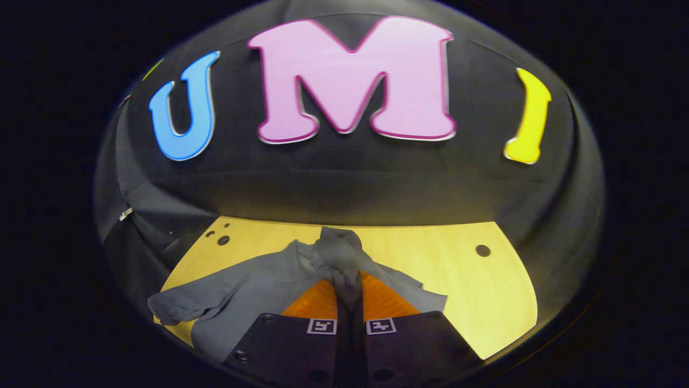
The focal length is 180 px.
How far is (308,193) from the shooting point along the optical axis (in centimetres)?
42.3

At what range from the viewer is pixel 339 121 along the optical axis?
0.883 ft

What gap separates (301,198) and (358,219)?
18.4 cm

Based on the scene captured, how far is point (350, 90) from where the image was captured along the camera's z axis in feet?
0.750

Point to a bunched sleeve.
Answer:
(339,250)

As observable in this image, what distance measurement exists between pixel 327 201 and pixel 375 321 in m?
0.391

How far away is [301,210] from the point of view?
49.2 cm

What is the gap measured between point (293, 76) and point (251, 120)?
0.427ft

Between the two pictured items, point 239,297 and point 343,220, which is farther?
point 343,220

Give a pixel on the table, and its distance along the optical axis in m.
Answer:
(458, 281), 0.310 m

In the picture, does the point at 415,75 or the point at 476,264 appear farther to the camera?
the point at 476,264

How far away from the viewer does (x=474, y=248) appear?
389 mm

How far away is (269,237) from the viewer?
0.510 metres

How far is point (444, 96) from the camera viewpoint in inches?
8.17

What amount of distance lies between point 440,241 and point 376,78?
487mm

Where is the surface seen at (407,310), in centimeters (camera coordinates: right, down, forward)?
(3.5, 7.3, 7.5)

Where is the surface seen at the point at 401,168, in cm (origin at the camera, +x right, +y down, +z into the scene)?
(11.6, -6.9, 34.1)

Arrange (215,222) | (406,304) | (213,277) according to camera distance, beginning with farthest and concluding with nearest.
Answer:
(215,222), (213,277), (406,304)

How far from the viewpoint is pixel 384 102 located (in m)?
0.235
